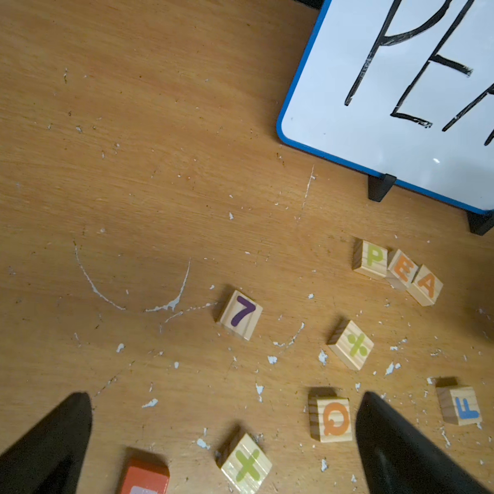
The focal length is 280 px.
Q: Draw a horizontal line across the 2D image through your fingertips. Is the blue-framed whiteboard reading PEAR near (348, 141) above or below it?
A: In the 2D image, the blue-framed whiteboard reading PEAR near (348, 141) is above the fingertips.
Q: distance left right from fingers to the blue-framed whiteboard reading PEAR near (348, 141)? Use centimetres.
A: 14.5 centimeters to the right or so.
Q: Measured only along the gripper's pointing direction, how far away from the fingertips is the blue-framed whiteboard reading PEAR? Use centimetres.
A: About 25.2 centimeters.
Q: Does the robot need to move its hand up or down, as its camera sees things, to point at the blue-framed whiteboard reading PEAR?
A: Up, in the camera frame.
